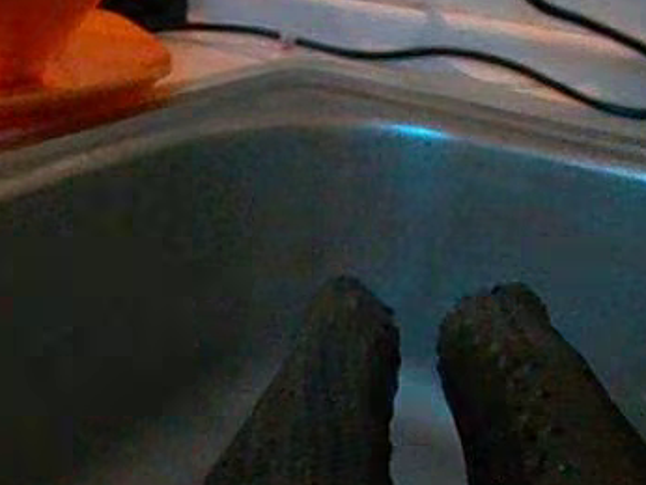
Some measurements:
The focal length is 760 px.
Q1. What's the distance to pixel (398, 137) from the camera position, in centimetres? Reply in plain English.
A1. Somewhere near 39 cm.

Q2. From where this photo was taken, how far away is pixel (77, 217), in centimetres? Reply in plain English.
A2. Maybe 32 cm.

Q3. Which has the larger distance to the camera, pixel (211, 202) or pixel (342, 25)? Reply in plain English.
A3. The farther one is pixel (342, 25).

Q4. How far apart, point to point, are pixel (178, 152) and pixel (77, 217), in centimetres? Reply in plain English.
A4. Roughly 6 cm in a straight line.

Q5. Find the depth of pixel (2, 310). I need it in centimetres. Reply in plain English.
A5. That's 29 cm.

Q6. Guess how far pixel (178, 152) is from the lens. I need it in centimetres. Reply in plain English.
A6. 35 cm or so.

